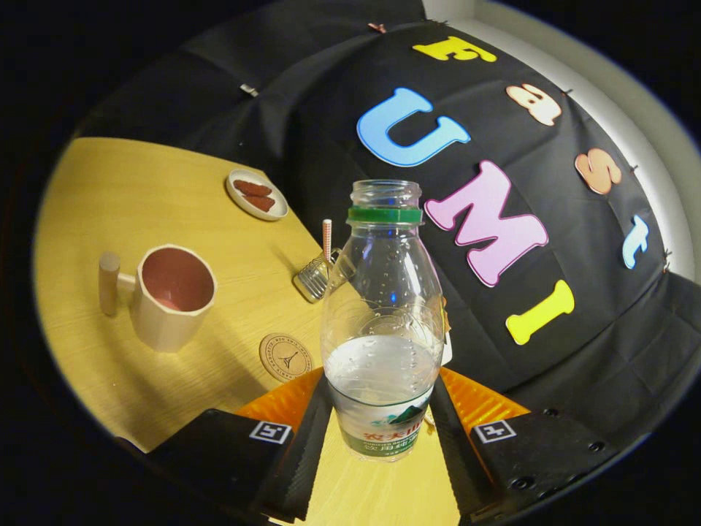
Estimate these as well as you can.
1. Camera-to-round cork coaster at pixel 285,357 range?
0.276 m
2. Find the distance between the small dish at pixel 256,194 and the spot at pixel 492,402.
0.697 m
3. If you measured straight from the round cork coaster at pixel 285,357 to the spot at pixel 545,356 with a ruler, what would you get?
0.867 m
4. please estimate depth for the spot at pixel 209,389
0.178 m
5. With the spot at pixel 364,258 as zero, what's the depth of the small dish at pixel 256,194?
0.521 m
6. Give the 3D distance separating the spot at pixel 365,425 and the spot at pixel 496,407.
0.068 m
